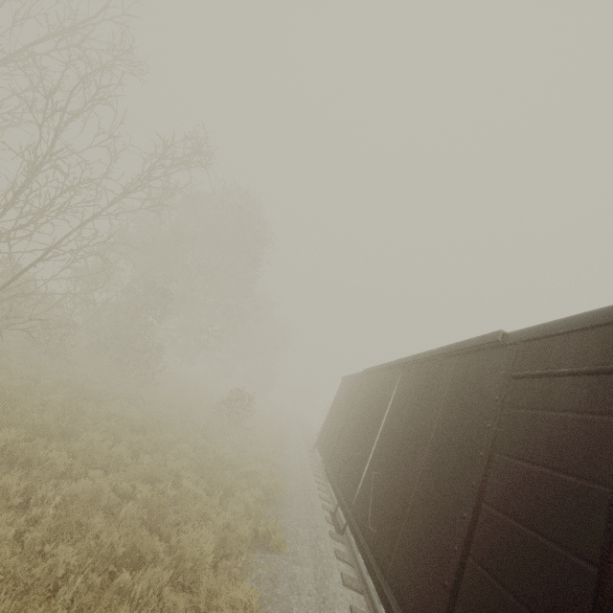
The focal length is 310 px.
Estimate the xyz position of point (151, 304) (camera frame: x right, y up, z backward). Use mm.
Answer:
(-10133, 157, -20078)

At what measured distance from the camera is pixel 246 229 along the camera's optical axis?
80.9 ft

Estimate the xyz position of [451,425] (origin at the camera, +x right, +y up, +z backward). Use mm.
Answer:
(2062, -1695, -4355)

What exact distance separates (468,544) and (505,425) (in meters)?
1.24

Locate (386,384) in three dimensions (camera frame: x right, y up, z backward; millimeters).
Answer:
(2130, -2079, -8164)

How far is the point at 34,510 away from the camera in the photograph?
4938 mm

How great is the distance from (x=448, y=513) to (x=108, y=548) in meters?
4.96

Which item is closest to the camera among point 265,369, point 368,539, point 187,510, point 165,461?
point 368,539

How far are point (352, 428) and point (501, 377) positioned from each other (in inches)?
260

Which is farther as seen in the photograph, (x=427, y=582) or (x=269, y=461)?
(x=269, y=461)

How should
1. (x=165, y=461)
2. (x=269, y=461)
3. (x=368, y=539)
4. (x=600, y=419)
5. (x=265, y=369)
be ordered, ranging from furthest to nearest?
(x=265, y=369) > (x=269, y=461) > (x=165, y=461) > (x=368, y=539) > (x=600, y=419)

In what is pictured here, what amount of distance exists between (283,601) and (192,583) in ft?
5.35

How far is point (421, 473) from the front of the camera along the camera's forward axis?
14.9 feet

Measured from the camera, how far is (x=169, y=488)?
296 inches

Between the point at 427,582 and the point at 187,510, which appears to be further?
the point at 187,510

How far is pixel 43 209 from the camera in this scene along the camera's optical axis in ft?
29.5

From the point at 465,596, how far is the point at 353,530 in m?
3.19

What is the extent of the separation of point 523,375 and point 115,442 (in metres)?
10.3

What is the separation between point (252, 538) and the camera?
288 inches

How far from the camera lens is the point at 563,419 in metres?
2.70

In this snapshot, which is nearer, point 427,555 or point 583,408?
point 583,408

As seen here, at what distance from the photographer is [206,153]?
13.3 m

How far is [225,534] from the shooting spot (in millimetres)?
6340
